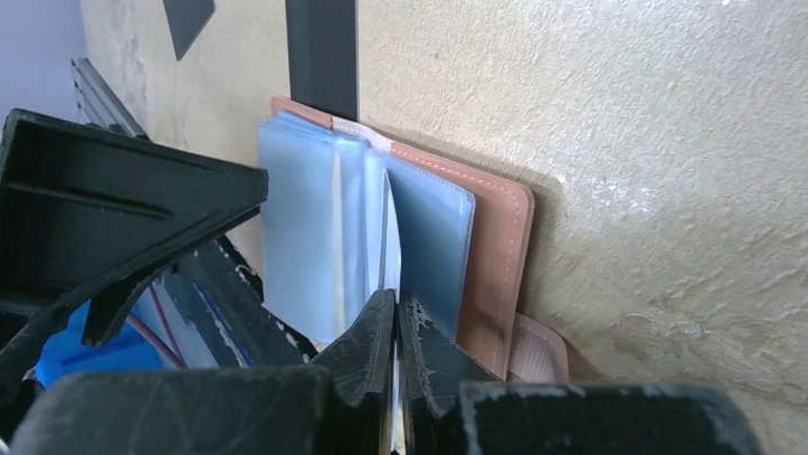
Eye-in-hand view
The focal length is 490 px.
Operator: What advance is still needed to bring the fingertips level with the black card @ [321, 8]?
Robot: 0.115m.
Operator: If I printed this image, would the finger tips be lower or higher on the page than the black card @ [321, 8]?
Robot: Lower.
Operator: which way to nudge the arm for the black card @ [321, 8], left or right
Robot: Left.
